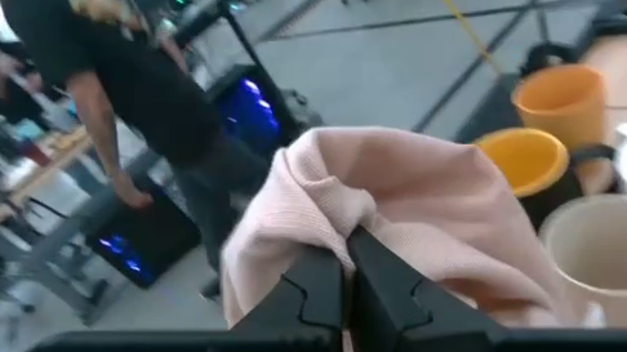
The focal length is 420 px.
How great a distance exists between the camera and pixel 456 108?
2284 mm

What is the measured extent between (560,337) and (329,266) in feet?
0.157

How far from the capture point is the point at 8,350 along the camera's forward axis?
2.571m

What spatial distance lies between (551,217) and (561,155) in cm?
5.2

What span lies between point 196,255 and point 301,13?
3.592m

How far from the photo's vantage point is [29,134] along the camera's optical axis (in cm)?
238.1

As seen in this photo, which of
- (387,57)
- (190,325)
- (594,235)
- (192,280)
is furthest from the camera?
(387,57)

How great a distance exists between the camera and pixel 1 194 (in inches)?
84.94

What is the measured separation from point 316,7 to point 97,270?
12.540ft

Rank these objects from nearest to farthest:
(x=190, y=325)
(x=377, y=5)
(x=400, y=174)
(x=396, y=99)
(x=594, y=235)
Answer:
(x=400, y=174) → (x=594, y=235) → (x=190, y=325) → (x=396, y=99) → (x=377, y=5)

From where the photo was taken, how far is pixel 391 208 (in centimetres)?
12.6

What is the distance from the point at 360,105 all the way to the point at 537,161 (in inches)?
97.71

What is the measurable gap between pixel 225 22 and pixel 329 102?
1006mm

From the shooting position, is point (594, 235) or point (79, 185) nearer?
point (594, 235)

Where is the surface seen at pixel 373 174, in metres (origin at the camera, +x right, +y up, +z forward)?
(0.017, 0.000, 0.122)

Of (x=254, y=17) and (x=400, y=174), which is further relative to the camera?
(x=254, y=17)

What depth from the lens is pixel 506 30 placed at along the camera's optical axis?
2.641 metres

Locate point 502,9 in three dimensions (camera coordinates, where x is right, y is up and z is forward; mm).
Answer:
(1284, 1132, 2852)

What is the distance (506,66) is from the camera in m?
2.361

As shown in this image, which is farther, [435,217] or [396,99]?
[396,99]

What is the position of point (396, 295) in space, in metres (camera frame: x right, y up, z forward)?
(0.014, -0.020, 0.068)

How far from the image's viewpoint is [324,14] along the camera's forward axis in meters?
4.663

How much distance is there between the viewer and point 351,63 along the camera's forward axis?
11.077 feet
